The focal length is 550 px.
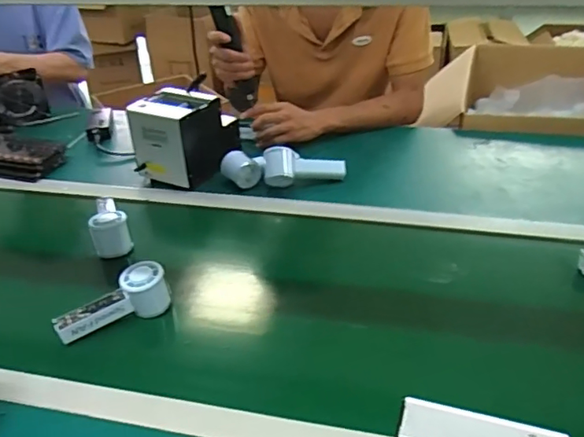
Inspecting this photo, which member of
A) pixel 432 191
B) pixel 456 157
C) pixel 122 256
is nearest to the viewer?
pixel 122 256

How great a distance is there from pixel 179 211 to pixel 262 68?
45.9 cm

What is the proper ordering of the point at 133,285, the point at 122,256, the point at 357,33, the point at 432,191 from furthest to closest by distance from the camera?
the point at 357,33 > the point at 432,191 > the point at 122,256 > the point at 133,285

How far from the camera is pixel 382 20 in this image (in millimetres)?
1190

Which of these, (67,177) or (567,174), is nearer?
(567,174)

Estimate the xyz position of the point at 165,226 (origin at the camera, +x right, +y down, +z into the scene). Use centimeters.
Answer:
(-25.7, 1.7, 111.3)

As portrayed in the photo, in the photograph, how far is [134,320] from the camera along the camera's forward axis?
0.77 metres

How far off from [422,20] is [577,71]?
2.122ft

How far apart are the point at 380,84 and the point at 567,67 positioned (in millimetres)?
658

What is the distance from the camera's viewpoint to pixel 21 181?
3.587ft

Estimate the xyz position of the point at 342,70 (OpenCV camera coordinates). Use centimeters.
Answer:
(12.1, -35.3, 130.3)

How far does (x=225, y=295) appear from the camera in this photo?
2.10 meters

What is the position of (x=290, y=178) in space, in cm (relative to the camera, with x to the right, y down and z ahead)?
(-0.2, -7.4, 99.9)

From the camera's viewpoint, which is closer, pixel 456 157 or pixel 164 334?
pixel 164 334

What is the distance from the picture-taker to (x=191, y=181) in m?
1.00

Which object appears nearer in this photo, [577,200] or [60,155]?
[577,200]

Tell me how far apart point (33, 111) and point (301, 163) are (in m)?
0.72

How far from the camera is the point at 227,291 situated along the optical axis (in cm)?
212.0

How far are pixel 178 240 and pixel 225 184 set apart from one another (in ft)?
0.58

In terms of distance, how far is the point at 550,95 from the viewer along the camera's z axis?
58.85 inches

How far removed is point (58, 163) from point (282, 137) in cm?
46.3

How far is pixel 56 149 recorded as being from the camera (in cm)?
112.2

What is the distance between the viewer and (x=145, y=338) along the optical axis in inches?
30.33
